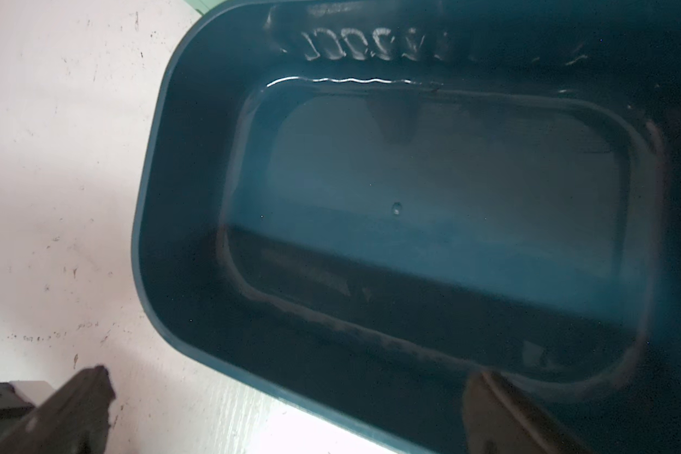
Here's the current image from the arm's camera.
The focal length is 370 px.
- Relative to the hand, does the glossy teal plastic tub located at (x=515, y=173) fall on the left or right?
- In this image, the glossy teal plastic tub located at (x=515, y=173) sits on the gripper's right.
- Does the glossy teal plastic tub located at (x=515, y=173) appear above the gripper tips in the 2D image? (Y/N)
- Y.
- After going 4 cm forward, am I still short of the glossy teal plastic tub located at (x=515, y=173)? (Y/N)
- Y
